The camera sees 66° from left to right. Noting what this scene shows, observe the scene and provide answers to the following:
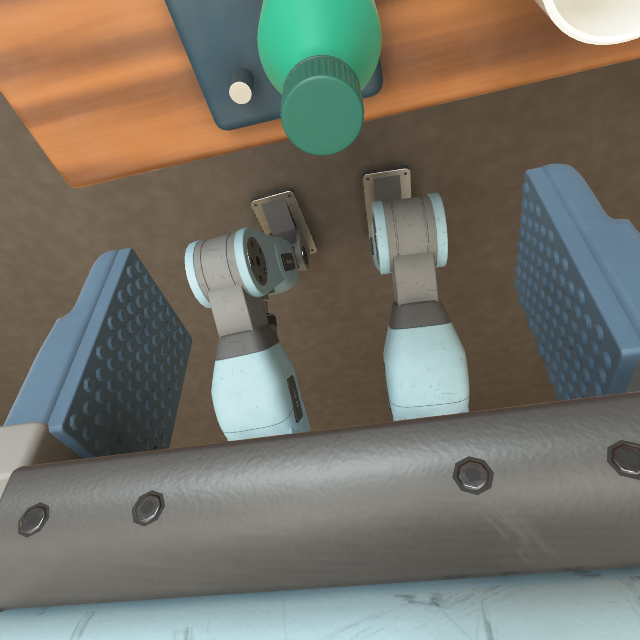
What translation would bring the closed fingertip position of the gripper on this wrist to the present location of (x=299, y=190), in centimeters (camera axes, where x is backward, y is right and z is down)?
(-121.1, -5.9, -33.8)

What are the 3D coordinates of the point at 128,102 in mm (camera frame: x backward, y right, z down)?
(-405, -157, -178)

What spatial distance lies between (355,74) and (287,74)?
0.033 m

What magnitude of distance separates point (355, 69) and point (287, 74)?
29 mm

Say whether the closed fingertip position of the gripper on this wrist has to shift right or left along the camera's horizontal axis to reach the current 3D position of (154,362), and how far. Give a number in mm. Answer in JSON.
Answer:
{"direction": "left", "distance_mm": 45}

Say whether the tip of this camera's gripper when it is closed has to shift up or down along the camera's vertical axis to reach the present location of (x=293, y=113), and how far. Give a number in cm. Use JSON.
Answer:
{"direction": "up", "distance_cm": 6.4}

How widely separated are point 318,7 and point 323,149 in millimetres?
64

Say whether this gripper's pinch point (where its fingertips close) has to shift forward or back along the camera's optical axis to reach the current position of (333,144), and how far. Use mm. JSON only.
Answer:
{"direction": "forward", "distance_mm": 66}

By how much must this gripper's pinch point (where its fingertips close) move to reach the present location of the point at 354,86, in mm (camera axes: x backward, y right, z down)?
(-52, 10, -73)

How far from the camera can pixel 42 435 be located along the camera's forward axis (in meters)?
0.089

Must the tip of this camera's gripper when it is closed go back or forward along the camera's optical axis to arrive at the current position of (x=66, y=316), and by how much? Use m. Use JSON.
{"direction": "back", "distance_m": 0.020}

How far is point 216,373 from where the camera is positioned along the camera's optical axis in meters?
0.888

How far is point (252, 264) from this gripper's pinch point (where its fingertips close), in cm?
77.3

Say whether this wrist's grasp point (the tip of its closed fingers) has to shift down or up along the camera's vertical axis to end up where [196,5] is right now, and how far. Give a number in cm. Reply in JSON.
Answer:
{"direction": "up", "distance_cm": 19.9}

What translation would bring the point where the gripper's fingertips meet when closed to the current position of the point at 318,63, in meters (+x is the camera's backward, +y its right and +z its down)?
(-0.053, -0.004, -0.082)

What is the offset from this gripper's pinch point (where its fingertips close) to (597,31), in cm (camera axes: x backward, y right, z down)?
(-13.7, 14.7, -14.2)

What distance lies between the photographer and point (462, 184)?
1.336 m

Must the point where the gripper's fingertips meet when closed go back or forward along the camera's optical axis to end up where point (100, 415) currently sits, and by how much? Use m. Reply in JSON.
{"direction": "back", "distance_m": 0.030}

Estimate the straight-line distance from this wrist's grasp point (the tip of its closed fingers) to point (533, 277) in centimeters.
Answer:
4.9

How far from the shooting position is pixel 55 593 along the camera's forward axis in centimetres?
6.2
